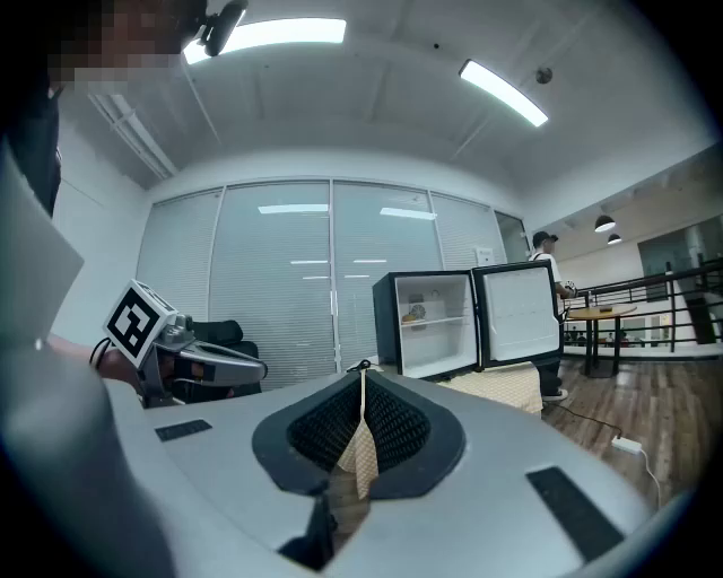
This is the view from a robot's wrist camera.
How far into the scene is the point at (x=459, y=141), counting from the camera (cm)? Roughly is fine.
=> Roughly 204 cm.
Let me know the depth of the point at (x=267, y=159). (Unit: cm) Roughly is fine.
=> Roughly 144 cm.
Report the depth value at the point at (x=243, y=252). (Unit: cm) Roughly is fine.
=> Roughly 128 cm.
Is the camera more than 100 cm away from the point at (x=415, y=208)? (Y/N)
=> Y.
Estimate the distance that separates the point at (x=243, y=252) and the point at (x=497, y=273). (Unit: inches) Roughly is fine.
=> Roughly 69 in.
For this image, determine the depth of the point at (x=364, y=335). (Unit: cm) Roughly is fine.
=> Roughly 139 cm.
